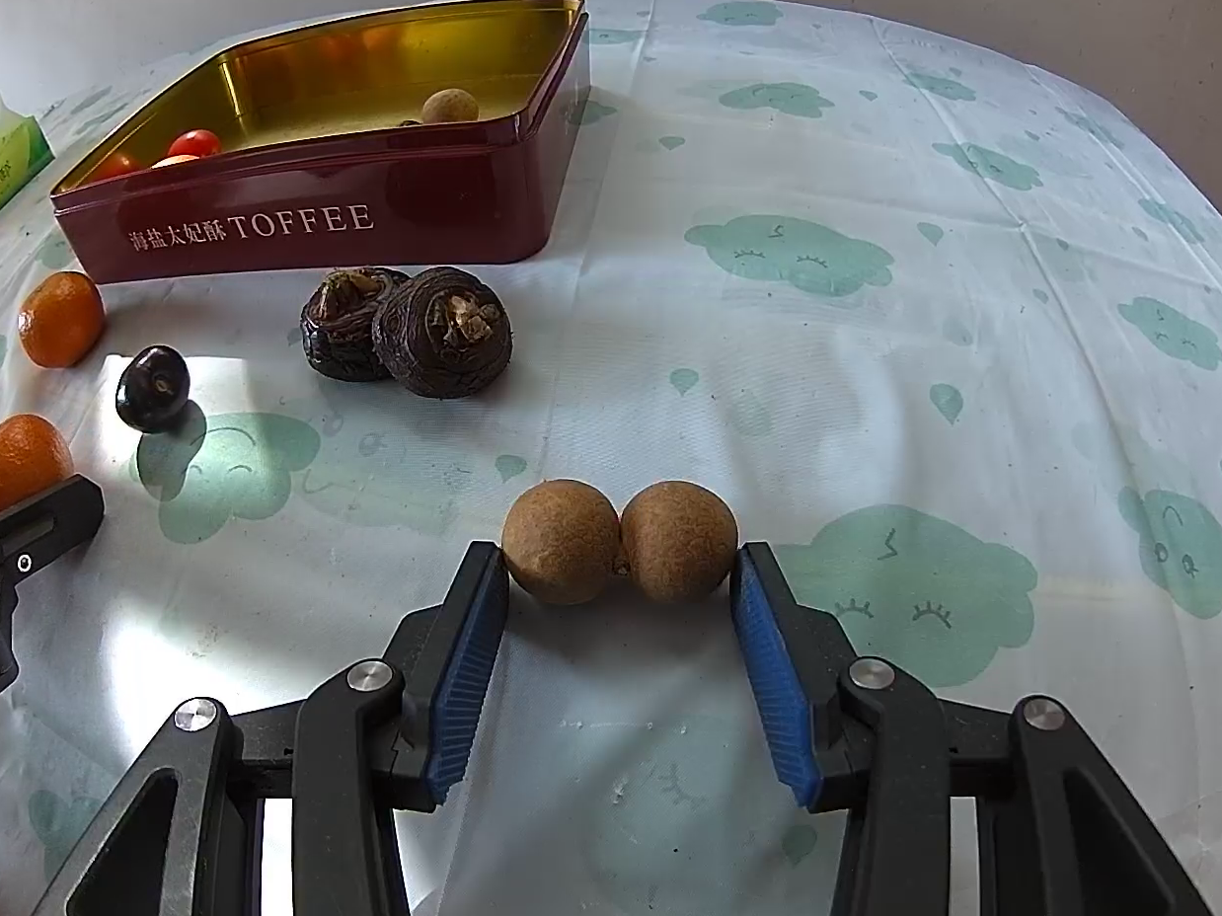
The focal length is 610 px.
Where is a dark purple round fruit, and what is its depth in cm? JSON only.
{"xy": [152, 391], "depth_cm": 14.0}
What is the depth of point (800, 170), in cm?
23.7
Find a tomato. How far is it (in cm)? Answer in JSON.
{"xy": [195, 142], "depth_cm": 23.5}
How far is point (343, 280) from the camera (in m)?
0.150
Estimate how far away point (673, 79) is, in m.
0.303
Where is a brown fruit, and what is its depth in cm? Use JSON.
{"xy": [678, 529], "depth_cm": 11.1}
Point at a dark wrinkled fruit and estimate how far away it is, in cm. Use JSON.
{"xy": [442, 334], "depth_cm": 14.4}
